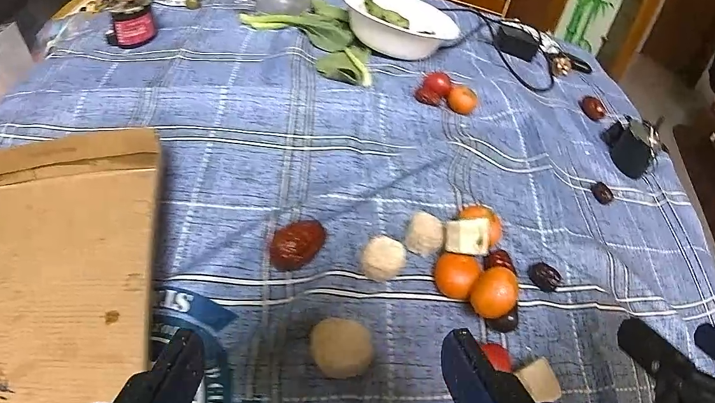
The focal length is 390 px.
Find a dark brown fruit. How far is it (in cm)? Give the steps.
Position in the image: (294, 246)
Edge pixels: (269, 258), (324, 231)
Size in the image = sqrt((324 - 269)^2 + (258 - 231)^2) = 61 px
Actual size ≈ 4.3 cm
Depth = focal length * actual size / size in the image = 390 * 4.3 / 61 = 27.5 cm
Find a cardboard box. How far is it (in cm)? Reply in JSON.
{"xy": [25, 310], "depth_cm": 21.1}
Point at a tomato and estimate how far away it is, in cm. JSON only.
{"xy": [496, 289], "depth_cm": 22.5}
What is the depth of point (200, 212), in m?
0.284
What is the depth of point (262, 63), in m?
0.411
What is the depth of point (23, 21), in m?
0.783
